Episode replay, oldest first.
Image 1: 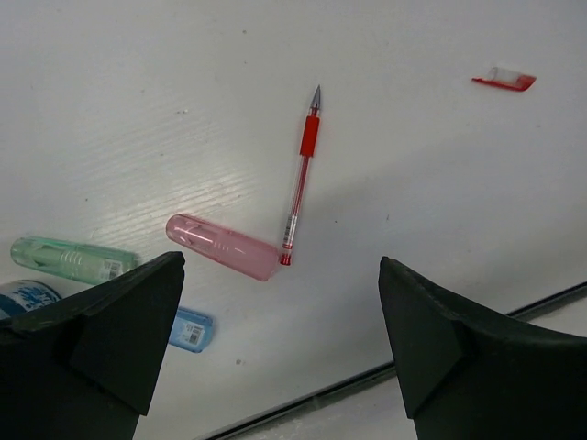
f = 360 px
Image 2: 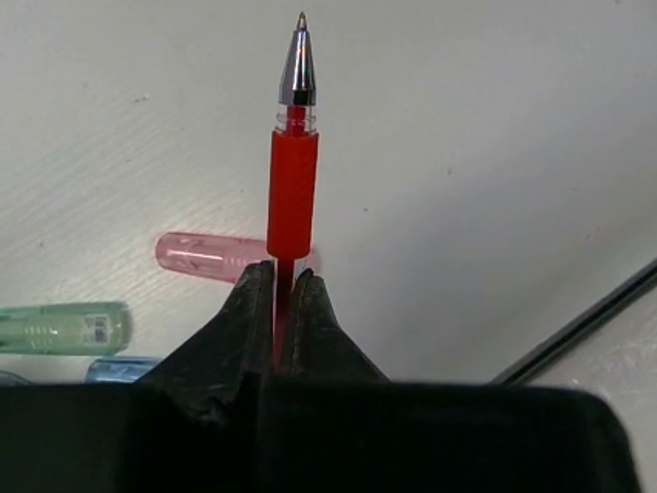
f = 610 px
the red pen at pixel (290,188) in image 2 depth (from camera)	134 millimetres
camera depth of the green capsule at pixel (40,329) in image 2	309 millimetres
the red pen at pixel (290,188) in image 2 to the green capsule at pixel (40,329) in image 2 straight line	231 millimetres
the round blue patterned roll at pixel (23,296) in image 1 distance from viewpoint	235 millimetres
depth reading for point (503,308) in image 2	346 millimetres
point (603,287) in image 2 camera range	352 millimetres
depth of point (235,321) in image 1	277 millimetres
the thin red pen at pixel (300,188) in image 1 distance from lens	275 millimetres
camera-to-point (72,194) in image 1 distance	262 millimetres
